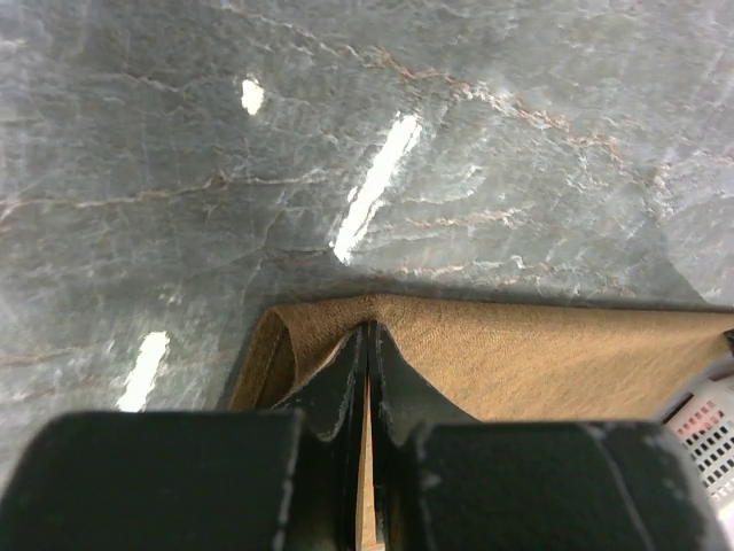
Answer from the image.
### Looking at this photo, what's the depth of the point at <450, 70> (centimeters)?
11.5 centimeters.

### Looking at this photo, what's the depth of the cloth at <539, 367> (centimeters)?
24.9 centimeters.

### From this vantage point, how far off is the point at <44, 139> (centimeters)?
8.4 centimeters.

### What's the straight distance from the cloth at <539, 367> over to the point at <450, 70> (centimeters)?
18.4 centimeters.

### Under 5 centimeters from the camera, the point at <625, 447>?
Yes.

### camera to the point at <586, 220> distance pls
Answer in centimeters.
18.9 centimeters.

